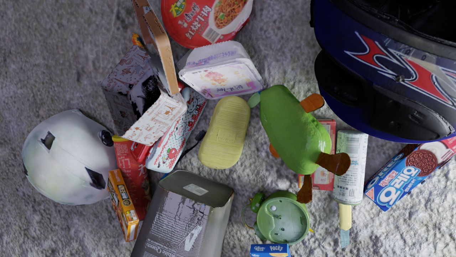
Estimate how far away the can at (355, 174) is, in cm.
66.5
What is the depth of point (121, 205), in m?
0.729
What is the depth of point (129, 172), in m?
0.771
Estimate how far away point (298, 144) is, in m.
0.597
